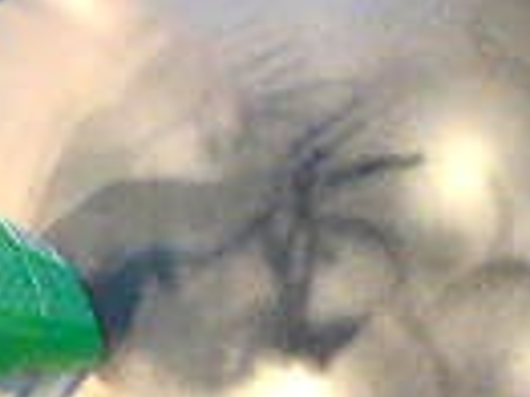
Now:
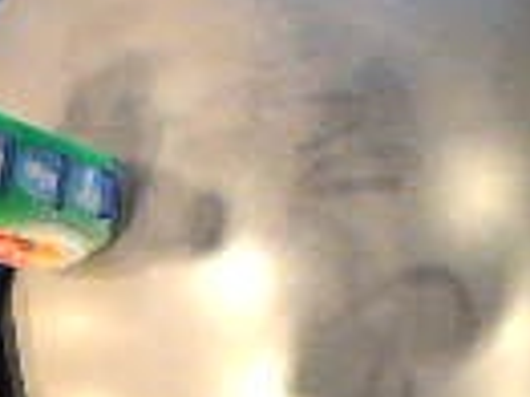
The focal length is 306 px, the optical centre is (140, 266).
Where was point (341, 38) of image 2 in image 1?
[256, 78]
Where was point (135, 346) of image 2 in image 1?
out of view
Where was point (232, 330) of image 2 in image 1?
out of view
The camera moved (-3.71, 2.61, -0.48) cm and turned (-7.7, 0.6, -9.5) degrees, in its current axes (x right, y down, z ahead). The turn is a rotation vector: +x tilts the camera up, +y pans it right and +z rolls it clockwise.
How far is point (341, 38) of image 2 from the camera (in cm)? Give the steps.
In image 1: (256, 78)
Lens distortion: too large to triangulate
Depth by eye ≈ 11.4 cm
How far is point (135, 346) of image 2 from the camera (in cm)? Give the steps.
In image 1: out of view, so can't triangulate
Depth by eye ≈ 16.8 cm
